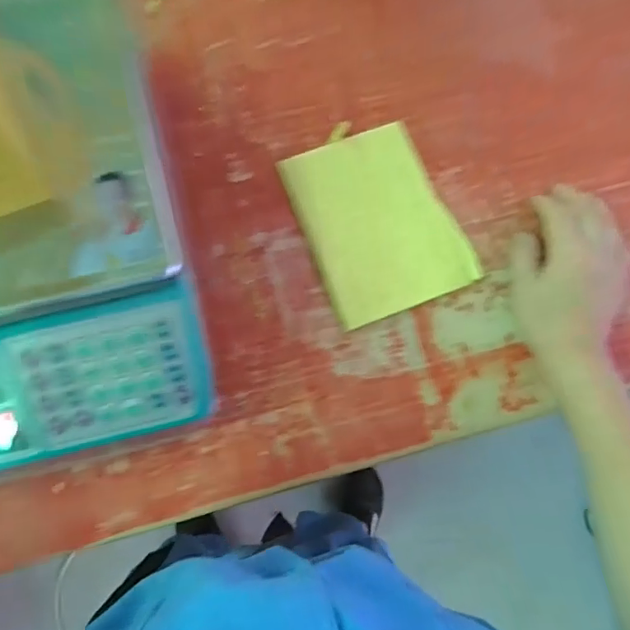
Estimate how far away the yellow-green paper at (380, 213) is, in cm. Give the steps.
Opposite edges: (344, 137), (416, 306)
True size ≈ 15.8 cm
Size in the image = sqrt((416 - 344)^2 + (306 - 137)^2) = 184 px
Focal length ≈ 510 px
Distance from the camera = focal length * true size / size in the image = 510 * 15.8 / 184 = 43.8 cm
